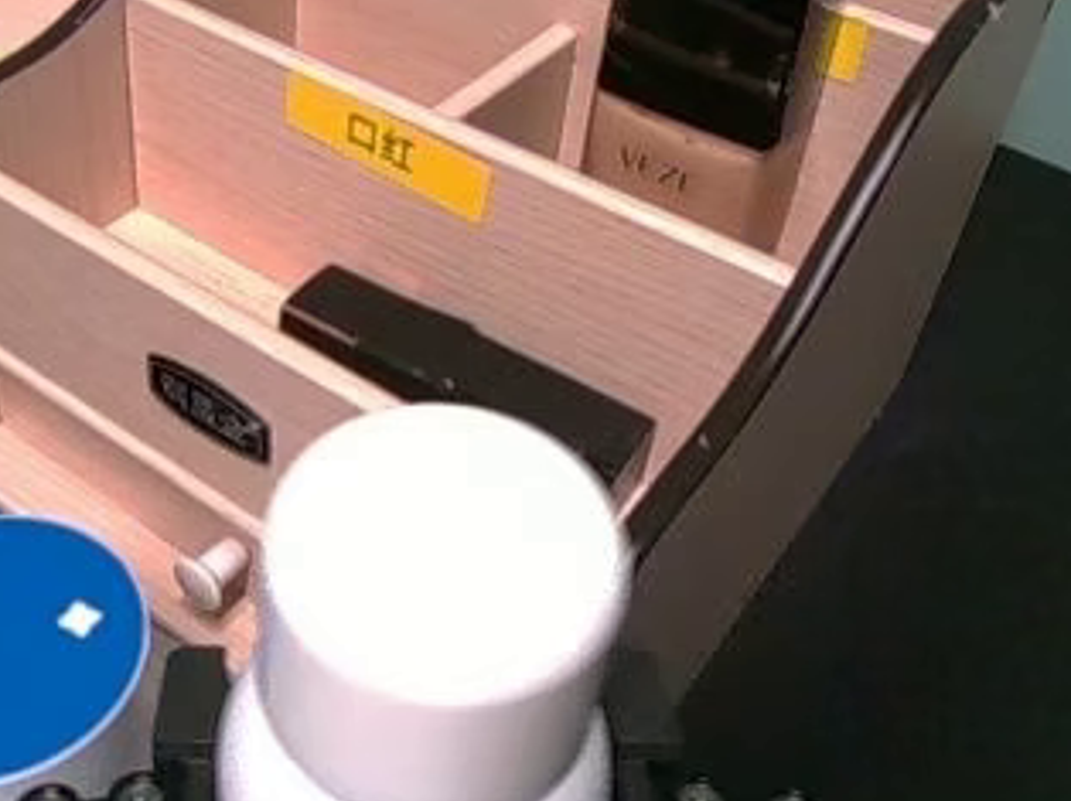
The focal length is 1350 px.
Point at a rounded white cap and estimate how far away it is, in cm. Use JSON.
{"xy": [475, 642], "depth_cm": 11.5}
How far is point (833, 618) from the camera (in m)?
0.297
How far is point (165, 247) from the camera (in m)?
0.320
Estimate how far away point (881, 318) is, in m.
0.278
